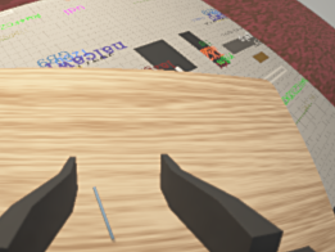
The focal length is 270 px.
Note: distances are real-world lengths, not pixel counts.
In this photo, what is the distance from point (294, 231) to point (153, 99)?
22.2cm

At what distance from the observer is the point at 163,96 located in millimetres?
328

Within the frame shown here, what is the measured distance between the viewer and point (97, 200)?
224 millimetres

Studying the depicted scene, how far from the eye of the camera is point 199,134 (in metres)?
0.307

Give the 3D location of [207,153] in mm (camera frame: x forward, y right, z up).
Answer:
(293, 43, -29)

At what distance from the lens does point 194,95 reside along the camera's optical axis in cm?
34.5

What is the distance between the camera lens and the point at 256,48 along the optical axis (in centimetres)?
48.2

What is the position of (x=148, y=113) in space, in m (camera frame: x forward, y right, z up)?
(0.305, -0.021, 0.014)

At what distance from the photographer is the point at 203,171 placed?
27.8cm

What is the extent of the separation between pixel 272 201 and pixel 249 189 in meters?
0.032

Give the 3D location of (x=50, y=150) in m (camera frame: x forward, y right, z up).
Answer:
(0.241, -0.110, -0.024)

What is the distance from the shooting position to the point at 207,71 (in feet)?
1.276

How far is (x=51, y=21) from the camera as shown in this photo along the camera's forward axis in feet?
1.229

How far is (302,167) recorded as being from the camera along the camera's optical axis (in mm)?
324
